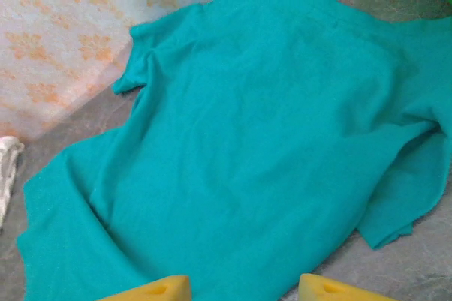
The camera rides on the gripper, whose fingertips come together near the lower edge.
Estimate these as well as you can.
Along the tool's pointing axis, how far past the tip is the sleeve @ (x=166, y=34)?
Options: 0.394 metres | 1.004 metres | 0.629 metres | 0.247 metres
0.394 metres
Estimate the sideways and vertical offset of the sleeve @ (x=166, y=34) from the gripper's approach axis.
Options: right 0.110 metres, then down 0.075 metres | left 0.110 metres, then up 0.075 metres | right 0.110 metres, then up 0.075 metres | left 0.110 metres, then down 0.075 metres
left 0.110 metres, then up 0.075 metres
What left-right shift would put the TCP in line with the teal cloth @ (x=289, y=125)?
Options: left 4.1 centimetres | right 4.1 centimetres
right 4.1 centimetres
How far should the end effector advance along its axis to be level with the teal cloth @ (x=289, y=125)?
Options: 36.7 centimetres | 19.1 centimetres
19.1 centimetres
